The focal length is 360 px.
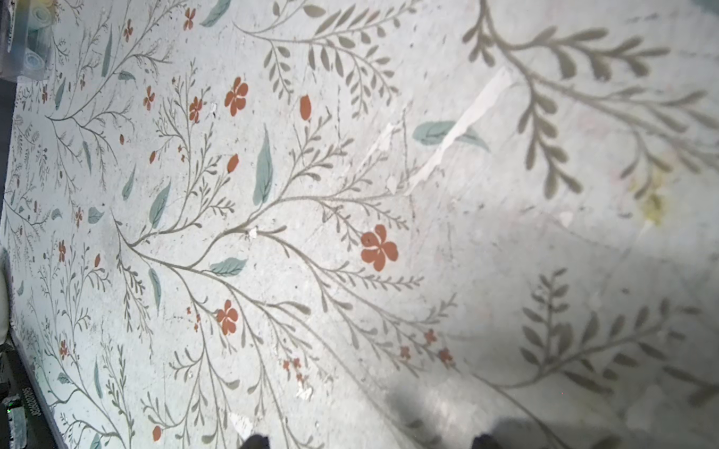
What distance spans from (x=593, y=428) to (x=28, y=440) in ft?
1.43

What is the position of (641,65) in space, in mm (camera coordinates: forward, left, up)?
(79, -62, 33)

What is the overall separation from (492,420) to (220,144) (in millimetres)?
158

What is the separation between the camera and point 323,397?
12.6cm

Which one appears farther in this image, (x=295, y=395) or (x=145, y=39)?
(x=145, y=39)

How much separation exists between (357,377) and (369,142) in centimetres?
7.4

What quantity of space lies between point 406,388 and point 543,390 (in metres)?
0.04

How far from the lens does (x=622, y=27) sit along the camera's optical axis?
3.21 inches

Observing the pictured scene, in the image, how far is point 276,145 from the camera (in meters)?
0.15

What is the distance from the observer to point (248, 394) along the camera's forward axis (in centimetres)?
15.1

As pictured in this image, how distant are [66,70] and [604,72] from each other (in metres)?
0.42

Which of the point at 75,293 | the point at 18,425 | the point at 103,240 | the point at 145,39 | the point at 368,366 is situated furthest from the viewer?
the point at 18,425

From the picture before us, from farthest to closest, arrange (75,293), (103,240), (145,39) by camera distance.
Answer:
(75,293)
(103,240)
(145,39)

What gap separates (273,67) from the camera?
15.8cm

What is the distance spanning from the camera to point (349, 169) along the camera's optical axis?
0.417 ft

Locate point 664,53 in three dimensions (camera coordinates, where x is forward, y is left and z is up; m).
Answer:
(0.076, -0.065, 0.034)

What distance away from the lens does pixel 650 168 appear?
2.98 inches

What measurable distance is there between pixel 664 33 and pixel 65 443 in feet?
1.37

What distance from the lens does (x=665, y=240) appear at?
7.3cm

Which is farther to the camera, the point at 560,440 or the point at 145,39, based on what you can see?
the point at 145,39

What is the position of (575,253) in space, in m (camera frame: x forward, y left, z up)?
(0.082, -0.051, -0.007)

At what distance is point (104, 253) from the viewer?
0.26m

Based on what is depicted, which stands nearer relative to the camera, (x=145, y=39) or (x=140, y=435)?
(x=140, y=435)
